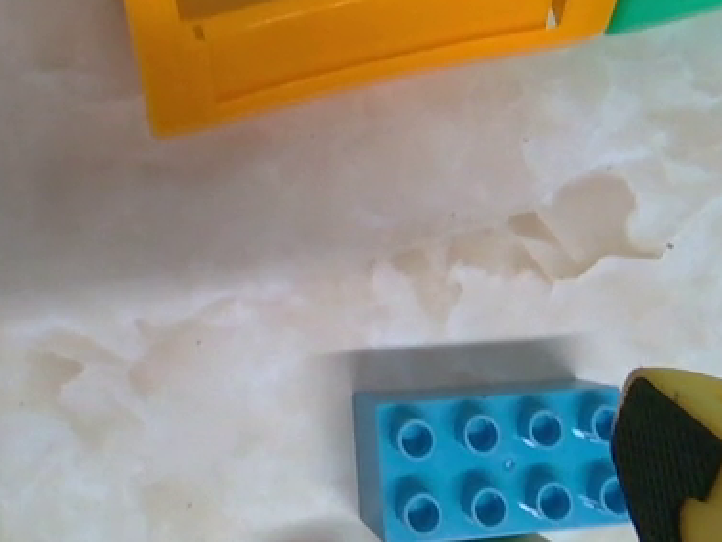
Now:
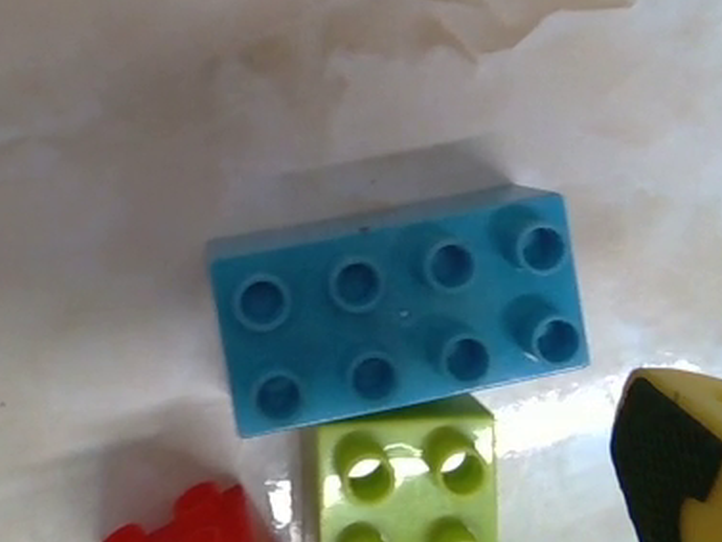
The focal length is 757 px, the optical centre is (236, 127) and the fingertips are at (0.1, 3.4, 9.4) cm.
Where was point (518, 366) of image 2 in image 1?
[590, 513]
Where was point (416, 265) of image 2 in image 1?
[522, 426]
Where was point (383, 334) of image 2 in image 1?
[496, 476]
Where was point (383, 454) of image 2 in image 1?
out of view
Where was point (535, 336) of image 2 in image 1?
[602, 491]
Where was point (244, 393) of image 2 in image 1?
[394, 509]
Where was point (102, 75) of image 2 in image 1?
[293, 260]
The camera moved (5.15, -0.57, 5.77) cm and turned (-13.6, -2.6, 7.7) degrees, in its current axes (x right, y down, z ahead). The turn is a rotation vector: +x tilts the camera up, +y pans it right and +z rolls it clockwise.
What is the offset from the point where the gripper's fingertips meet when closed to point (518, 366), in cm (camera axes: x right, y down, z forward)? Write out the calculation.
Same point in image 1: (590, 513)
Lens distortion: small
Without the rotation = (590, 513) rotated by (13.6, 2.6, -7.7) degrees = (637, 266)
Parallax in x = 637 − 518 = 119 px
Pixels from centre = 637 − 236 = 401 px
Depth = (focal length × move right − pixels from centre × move ahead) / parallax = (757 × 5.15 − 401 × 5.77) / 119 = (3898.55 − 2313.77) / 119 = 1584.78 / 119 = 13.3 cm
Right of the camera = (x − centre x) × depth / focal length = (518 − 236) × 13.3 / 757 = 5.0 cm
Down from the camera = (y − centre y) × depth / focal length = (366 − 127) × 13.3 / 757 = 4.2 cm
From the fingertips = (right, down, depth) − fingertips = (5.0, 4.2, 13.3) − (0.1, 3.4, 9.4) = (4.9, 0.8, 3.9) cm
If I closed now, would that point be between the fingertips? no
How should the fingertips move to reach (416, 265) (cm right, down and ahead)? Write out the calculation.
Same point in image 1: (522, 426)
Lens distortion: small
Without the rotation = (522, 426) rotated by (13.6, 2.6, -7.7) degrees = (569, 196)
Parallax in x = 569 − 416 = 153 px
Pixels from centre = 569 − 236 = 333 px
Depth = (focal length × move right − pixels from centre × move ahead) / parallax = (757 × 5.15 − 333 × 5.77) / 153 = (3898.55 − 1921.41) / 153 = 1977.14 / 153 = 12.9 cm
Right of the camera = (x − centre x) × depth / focal length = (416 − 236) × 12.9 / 757 = 3.1 cm
Down from the camera = (y − centre y) × depth / focal length = (265 − 127) × 12.9 / 757 = 2.4 cm
From the fingertips = (right, down, depth) − fingertips = (3.1, 2.4, 12.9) − (0.1, 3.4, 9.4) = (3.0, -1.0, 3.5) cm
If I closed now, would that point be between the fingertips? no
